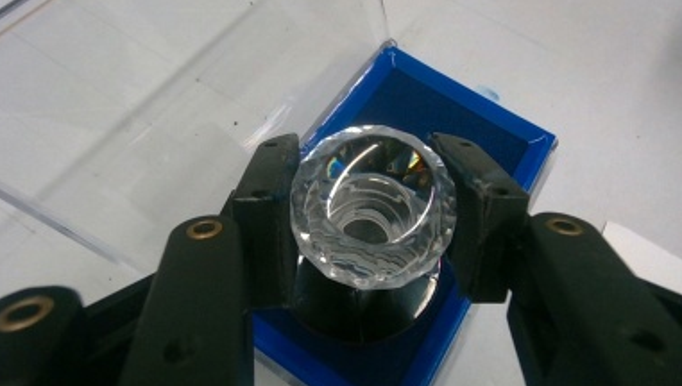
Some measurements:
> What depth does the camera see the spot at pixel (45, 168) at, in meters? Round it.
0.16
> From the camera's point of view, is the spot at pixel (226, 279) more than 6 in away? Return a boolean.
false
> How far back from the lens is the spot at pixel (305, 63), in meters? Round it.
0.19
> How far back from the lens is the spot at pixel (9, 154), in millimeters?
159
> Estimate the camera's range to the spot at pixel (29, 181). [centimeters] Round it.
15
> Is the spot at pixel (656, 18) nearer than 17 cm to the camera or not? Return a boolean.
false
